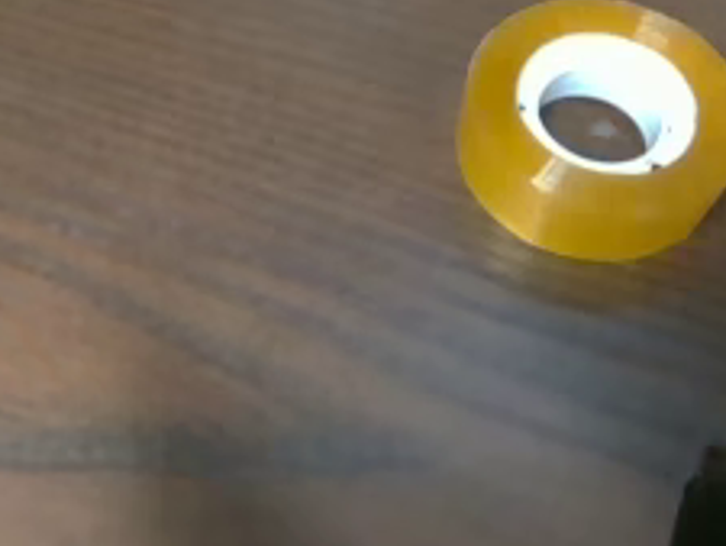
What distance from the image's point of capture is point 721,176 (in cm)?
22.0

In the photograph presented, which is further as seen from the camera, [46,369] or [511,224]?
[511,224]

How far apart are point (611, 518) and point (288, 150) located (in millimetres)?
96

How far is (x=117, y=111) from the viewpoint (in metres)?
0.23

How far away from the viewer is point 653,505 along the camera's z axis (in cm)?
20.5

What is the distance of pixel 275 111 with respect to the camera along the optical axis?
0.24 m

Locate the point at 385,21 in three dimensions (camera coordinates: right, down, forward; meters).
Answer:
(0.005, -0.060, 0.251)

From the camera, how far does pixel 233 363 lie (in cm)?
20.9

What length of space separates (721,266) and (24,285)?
0.465 feet

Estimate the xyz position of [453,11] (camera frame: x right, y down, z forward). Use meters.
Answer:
(0.021, -0.063, 0.254)

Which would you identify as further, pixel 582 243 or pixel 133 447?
pixel 582 243

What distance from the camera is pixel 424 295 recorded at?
0.22m

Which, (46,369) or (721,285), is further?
(721,285)

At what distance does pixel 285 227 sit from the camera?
22.3 cm

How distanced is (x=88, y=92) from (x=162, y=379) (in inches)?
2.87

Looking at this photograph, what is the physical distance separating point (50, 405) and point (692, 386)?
12.2 centimetres

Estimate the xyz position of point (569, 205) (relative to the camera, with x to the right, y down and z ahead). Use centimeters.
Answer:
(3.9, -1.4, 21.6)

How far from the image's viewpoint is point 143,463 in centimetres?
19.8

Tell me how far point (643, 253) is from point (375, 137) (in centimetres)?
5.9

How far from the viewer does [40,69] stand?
236mm

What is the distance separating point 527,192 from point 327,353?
51 millimetres
